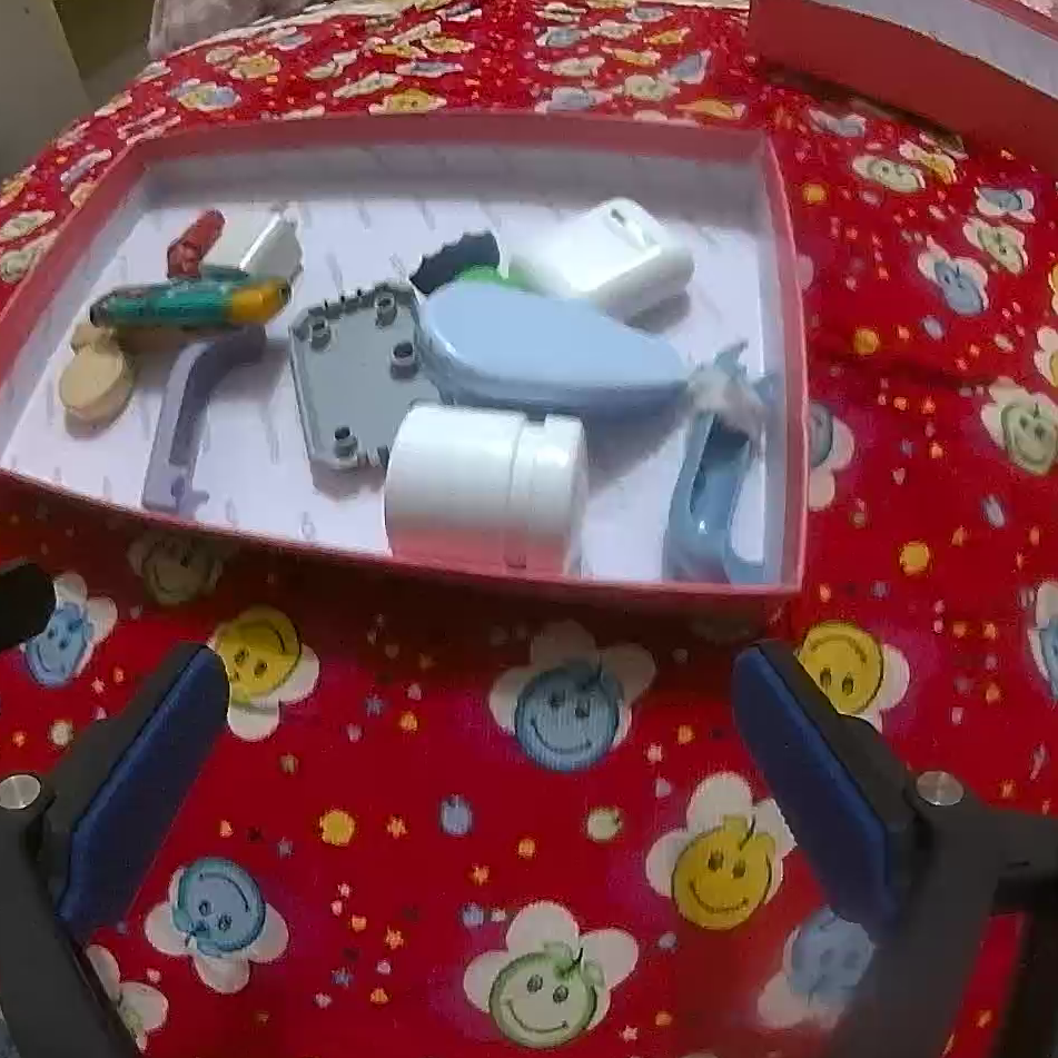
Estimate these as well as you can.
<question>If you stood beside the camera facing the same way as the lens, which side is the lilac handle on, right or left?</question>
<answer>left</answer>
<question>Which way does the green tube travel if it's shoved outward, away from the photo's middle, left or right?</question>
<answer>left</answer>
